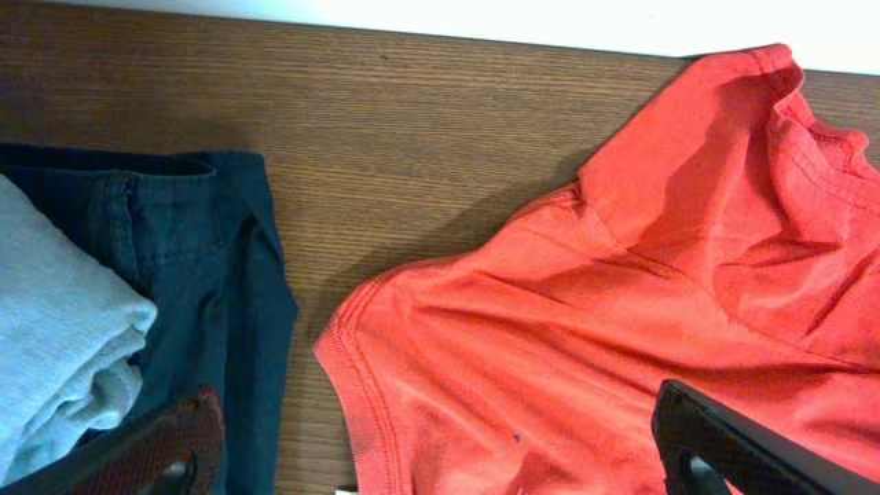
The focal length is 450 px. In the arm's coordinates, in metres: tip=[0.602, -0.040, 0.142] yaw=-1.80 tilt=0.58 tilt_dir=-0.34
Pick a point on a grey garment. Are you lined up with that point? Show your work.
Grey garment: pixel (77, 318)
Spot straight below the gripper: (420, 345)
Error right in the image ≈ -0.123 m
Error up in the image ≈ 0.016 m
Image right, in the arm's axes = (cos(yaw), sin(yaw)) = (cos(-1.80), sin(-1.80)) = (-0.227, -0.974)
Image up, in the arm's axes = (-sin(yaw), cos(yaw)) = (0.974, -0.227)
Move = error right × image right + error up × image up = -0.123 × (-0.227, -0.974) + 0.016 × (0.974, -0.227) = (0.044, 0.116) m
Goal = tip + move = (0.602, -0.040) + (0.044, 0.116) = (0.646, 0.076) m
Distance to move = √(0.044² + 0.116²) = 0.124 m
Lined up (within 0.02 m)? 0.124 ≥ 0.02, so no
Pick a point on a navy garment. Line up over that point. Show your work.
Navy garment: pixel (169, 215)
Spot straight below the gripper: (420, 345)
Error right in the image ≈ -0.108 m
Error up in the image ≈ 0.058 m
Image right, in the arm's axes = (cos(yaw), sin(yaw)) = (cos(-1.80), sin(-1.80)) = (-0.227, -0.974)
Image up, in the arm's axes = (-sin(yaw), cos(yaw)) = (0.974, -0.227)
Move = error right × image right + error up × image up = -0.108 × (-0.227, -0.974) + 0.058 × (0.974, -0.227) = (0.081, 0.092) m
Goal = tip + move = (0.602, -0.040) + (0.081, 0.092) = (0.683, 0.052) m
Distance to move = √(0.081² + 0.092²) = 0.123 m
Lined up to begin with (within 0.02 m)? 0.123 ≥ 0.02, so no
